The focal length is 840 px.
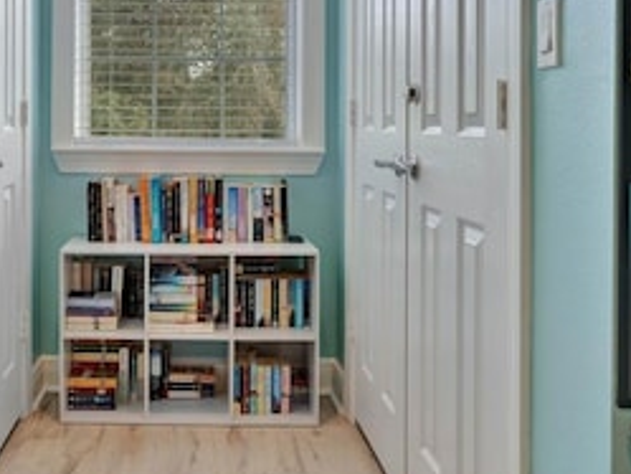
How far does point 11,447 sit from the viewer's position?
266cm

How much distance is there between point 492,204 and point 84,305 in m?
1.74

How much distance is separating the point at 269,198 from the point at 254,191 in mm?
63

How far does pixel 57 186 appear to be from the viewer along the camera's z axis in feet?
10.2

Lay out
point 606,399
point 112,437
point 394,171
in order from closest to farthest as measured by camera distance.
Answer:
point 606,399, point 394,171, point 112,437

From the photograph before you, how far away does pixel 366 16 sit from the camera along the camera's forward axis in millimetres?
2721

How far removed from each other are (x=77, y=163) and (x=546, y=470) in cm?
212

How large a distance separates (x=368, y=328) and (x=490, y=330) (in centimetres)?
115

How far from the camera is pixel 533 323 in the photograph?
1.54 meters

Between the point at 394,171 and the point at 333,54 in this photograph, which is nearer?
the point at 394,171

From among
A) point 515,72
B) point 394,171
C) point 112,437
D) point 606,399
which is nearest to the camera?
point 606,399

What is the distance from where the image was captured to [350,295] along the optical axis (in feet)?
10.2

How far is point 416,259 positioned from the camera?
7.23 feet

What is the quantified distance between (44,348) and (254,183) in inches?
40.1

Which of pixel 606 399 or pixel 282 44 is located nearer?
pixel 606 399

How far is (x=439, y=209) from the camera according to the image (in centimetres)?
199

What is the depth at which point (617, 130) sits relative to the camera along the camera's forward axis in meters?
1.21

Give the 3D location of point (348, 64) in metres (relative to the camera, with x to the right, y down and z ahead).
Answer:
(0.11, -0.62, 3.01)

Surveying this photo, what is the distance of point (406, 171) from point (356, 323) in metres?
0.93

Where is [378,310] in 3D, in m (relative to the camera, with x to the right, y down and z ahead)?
(0.18, 0.21, 2.67)

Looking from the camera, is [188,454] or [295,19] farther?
[295,19]

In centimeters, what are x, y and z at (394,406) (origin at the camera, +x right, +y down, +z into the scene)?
(20, 46, 249)

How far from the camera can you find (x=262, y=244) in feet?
10.1
